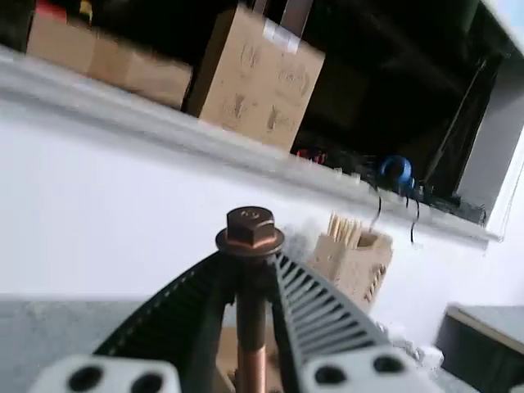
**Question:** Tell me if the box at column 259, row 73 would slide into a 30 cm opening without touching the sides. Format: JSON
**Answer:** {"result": true}

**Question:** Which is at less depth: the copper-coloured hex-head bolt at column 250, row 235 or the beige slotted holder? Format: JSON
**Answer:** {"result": "copper-coloured hex-head bolt"}

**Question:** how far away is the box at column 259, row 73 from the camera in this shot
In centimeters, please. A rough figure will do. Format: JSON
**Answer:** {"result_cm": 54}

